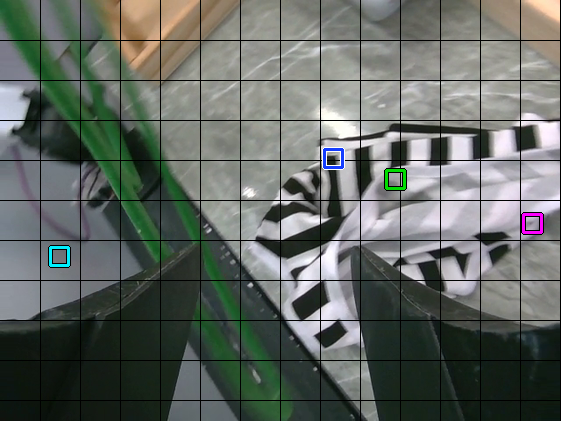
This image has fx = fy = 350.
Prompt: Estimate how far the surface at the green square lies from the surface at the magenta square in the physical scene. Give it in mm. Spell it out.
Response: one hundred twenty-eight millimetres

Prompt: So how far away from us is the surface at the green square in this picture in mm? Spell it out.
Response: three hundred twenty-three millimetres

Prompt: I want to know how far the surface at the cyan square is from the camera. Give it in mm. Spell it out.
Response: five hundred sixty-five millimetres

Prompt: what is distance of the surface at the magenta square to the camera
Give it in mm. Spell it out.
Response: three hundred nine millimetres

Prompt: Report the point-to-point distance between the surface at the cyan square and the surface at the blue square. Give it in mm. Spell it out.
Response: four hundred eighty-four millimetres

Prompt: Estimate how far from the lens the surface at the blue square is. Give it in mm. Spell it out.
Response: three hundred ninety-one millimetres

